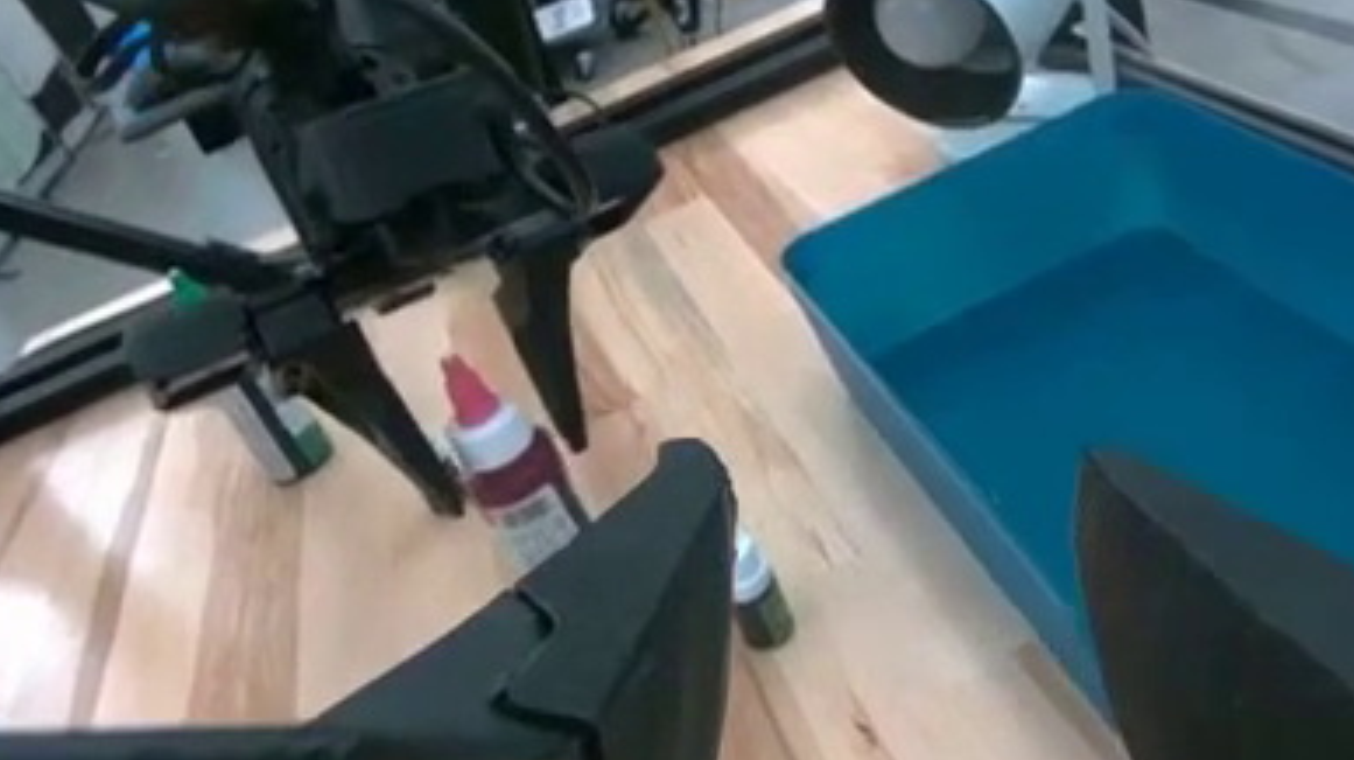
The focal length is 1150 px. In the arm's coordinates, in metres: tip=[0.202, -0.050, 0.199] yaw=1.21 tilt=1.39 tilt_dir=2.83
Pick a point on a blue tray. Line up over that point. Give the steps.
Blue tray: at (1212, 411)
Going straight down, the gripper lands: below the picture
Gap right in the picture ≈ 0.092 m
Gap up in the picture ≈ 0.259 m
Picture right, in the arm's axes = (cos(yaw), sin(yaw)) = (cos(1.21), sin(1.21)) = (0.353, 0.936)
Picture up, in the arm's axes = (-sin(yaw), cos(yaw)) = (-0.936, 0.353)
Move = gap right × picture right + gap up × picture up = 0.092 × (0.353, 0.936) + 0.259 × (-0.936, 0.353) = (-0.210, 0.178) m
Target = tip + move = (0.202, -0.050) + (-0.210, 0.178) = (-0.008, 0.128) m
Distance to move = √((-0.210)² + 0.178²) = 0.275 m
Already lined up (within 0.02 m)? 0.275 ≥ 0.02, so no
